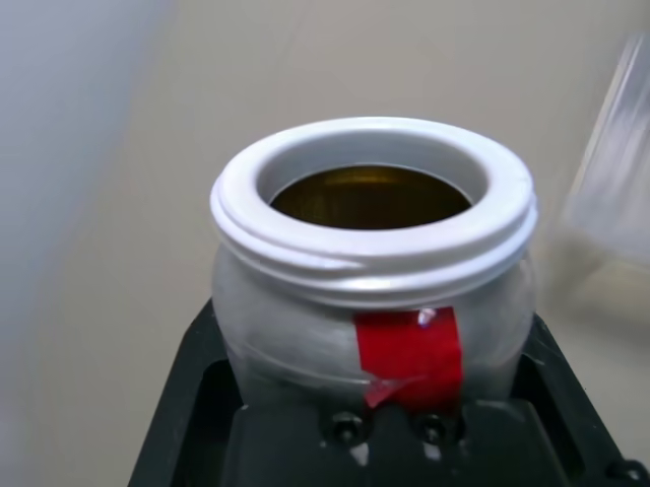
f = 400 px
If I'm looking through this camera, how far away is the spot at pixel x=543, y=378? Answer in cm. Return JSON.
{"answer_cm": 7.3}
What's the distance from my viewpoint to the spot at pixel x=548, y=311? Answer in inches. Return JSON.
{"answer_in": 7.9}
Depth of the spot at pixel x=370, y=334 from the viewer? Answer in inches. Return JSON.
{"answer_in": 2.5}
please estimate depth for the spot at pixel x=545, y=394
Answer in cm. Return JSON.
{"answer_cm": 7.2}
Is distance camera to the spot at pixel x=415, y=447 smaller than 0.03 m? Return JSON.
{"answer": false}
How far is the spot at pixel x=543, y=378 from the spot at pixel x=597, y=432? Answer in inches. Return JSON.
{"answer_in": 0.4}
